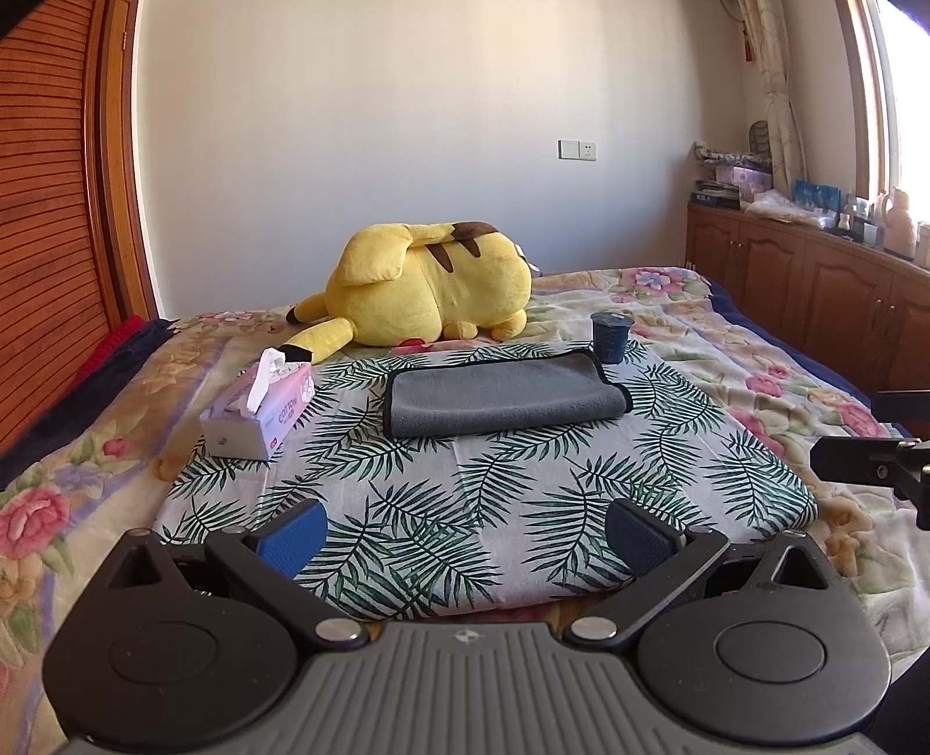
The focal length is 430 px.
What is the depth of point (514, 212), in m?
1.705
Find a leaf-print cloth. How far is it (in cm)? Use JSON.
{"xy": [466, 522], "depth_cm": 36.5}
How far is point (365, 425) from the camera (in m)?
0.508
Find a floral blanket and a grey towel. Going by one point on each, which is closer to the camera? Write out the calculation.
Floral blanket: at (737, 363), depth ≈ 69.4 cm
Grey towel: at (567, 389), depth ≈ 54.9 cm
Comparison: 54.9 < 69.4
Closer to the camera: grey towel
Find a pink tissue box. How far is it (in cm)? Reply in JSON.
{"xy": [233, 436], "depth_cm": 43.3}
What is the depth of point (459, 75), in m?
1.385
